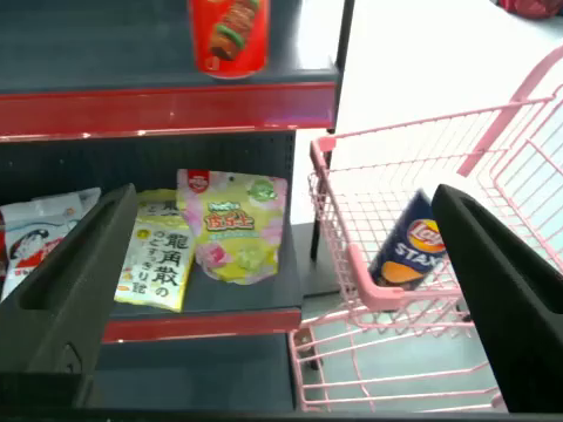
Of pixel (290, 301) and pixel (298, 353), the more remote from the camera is pixel (298, 353).
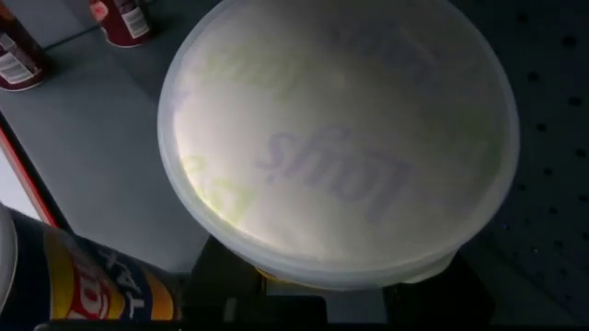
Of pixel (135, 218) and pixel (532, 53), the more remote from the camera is pixel (135, 218).
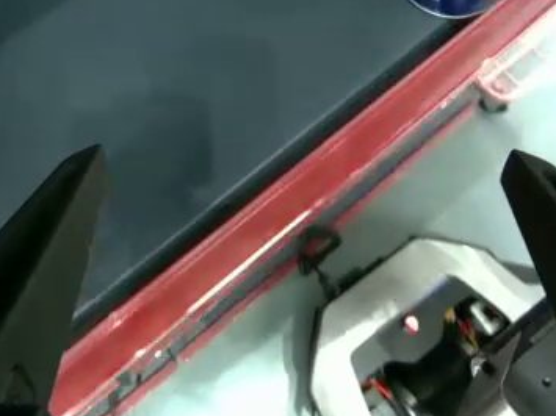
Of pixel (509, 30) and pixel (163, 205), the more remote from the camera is pixel (509, 30).
